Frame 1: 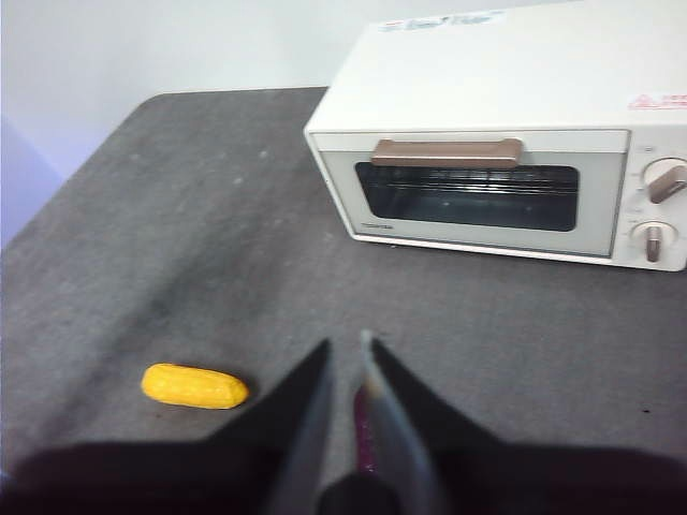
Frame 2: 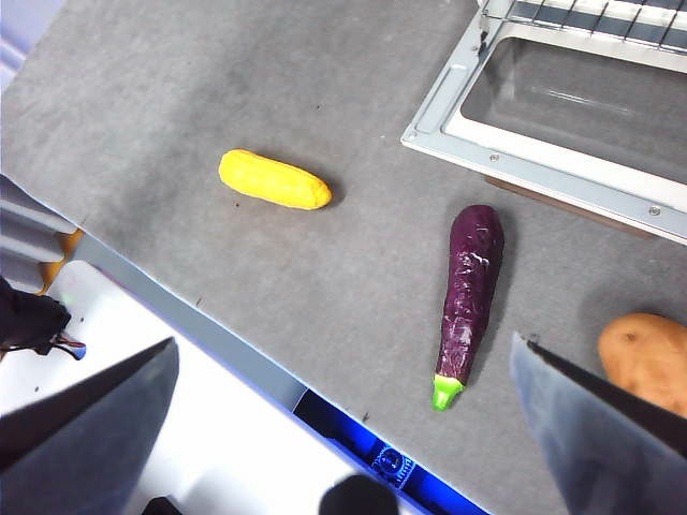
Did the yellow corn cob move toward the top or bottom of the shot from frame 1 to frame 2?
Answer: top
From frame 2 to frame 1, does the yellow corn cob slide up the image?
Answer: no
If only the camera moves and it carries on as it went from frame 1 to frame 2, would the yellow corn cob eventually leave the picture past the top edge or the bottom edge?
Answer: the top edge
